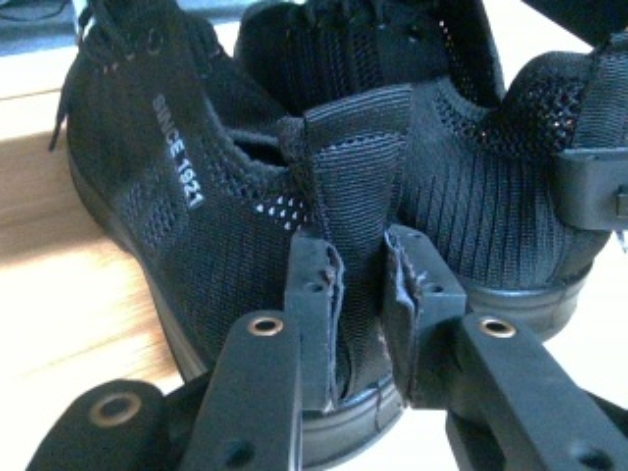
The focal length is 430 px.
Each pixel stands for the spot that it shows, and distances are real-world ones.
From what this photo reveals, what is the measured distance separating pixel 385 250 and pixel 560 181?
7.5 cm

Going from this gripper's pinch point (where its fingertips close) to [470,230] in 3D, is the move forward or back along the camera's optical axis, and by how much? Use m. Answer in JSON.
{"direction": "forward", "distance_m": 0.040}

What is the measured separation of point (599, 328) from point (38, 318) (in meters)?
0.28

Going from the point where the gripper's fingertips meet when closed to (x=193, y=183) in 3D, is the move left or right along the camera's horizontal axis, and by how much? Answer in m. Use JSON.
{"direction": "left", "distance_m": 0.044}

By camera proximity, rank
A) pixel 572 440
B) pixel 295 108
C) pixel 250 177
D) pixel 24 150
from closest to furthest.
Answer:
pixel 572 440 → pixel 250 177 → pixel 295 108 → pixel 24 150

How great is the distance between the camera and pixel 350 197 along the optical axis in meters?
0.09

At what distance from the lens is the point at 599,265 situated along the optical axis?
9.91 inches

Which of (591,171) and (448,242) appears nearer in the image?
(591,171)

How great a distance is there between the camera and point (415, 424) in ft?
0.60

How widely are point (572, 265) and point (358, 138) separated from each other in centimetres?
11.6

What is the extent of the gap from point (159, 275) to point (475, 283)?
0.11m

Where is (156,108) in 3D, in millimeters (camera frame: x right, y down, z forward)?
(-55, -44, 148)

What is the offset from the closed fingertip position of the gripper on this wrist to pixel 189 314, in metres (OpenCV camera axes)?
(-0.044, 0.014, 0.002)

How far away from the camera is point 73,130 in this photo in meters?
0.19

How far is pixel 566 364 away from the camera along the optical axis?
0.21m

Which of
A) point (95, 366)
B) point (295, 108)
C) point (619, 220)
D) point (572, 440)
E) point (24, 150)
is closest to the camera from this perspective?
point (572, 440)

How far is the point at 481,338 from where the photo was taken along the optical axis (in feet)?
0.22

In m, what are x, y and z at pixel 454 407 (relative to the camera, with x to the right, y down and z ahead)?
(0.024, 0.029, 0.072)

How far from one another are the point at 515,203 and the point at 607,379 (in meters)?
0.13

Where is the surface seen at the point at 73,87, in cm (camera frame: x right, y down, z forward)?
(-10.9, -6.7, 19.2)

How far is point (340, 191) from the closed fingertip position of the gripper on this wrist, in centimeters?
3.2

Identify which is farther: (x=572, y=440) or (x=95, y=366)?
(x=95, y=366)

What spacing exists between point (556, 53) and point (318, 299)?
0.13 m

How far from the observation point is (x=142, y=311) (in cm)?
19.6

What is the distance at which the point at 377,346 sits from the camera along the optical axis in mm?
102

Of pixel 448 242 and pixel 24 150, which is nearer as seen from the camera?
pixel 448 242

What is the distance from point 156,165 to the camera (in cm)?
14.3
